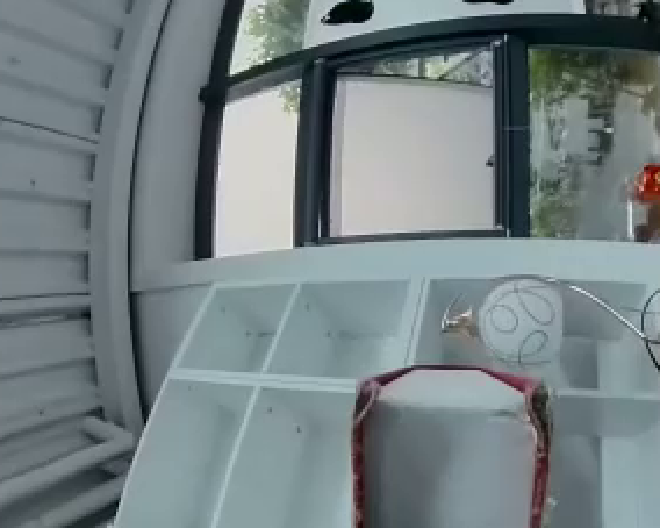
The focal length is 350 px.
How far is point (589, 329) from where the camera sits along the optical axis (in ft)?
2.249

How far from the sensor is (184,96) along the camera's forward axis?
194.4 cm

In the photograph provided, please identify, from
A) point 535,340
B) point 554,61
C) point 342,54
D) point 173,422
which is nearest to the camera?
point 535,340

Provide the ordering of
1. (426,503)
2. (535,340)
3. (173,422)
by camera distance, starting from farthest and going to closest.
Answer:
1. (173,422)
2. (535,340)
3. (426,503)

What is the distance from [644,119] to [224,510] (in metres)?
1.914

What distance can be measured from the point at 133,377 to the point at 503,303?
5.677 feet

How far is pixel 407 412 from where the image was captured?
77 millimetres

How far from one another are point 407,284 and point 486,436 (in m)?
0.754

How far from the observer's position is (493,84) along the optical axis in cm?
131.2

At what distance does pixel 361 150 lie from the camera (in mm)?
1662

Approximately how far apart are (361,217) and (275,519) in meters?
1.237

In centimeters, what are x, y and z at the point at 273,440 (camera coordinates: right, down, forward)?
(-15.0, 39.2, 76.6)

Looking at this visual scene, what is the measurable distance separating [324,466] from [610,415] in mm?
690

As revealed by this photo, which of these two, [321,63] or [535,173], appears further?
[321,63]

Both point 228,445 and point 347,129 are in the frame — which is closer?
point 228,445

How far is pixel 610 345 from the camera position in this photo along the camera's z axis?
681 mm

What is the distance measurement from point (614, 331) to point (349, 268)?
747 mm

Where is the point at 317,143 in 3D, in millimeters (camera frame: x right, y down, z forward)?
(-67, -521, 1617)

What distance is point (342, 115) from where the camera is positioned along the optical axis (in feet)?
5.622

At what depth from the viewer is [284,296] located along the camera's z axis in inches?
39.71

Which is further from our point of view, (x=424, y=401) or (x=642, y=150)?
(x=642, y=150)

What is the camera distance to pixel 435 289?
0.783m

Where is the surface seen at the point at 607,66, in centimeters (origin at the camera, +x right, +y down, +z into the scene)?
(104.7, -92.9, 117.4)
